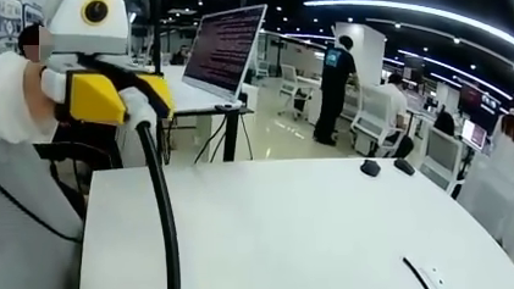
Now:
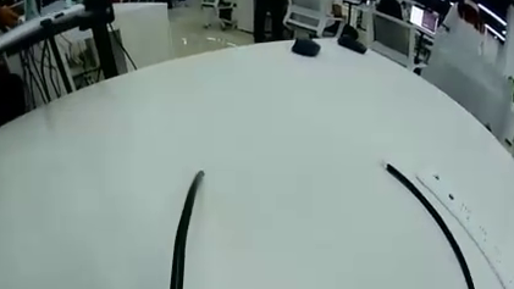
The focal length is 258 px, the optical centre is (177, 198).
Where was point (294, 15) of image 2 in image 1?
[361, 120]
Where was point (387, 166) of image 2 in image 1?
[403, 259]
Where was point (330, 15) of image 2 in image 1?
[392, 125]
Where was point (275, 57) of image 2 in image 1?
[349, 174]
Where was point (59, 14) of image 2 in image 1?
[228, 105]
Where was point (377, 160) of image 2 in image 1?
[399, 254]
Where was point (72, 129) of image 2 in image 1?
[224, 193]
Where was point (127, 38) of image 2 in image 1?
hidden
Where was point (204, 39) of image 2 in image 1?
[277, 126]
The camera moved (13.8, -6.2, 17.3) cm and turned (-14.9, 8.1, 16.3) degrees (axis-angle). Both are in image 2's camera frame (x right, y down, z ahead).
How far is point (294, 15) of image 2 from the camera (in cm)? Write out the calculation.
Same point in image 1: (361, 120)
Lens distortion: too large to triangulate
Estimated depth: about 189.6 cm
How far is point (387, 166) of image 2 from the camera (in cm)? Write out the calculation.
Same point in image 1: (403, 259)
Lens distortion: too large to triangulate
Estimated depth: about 21.0 cm
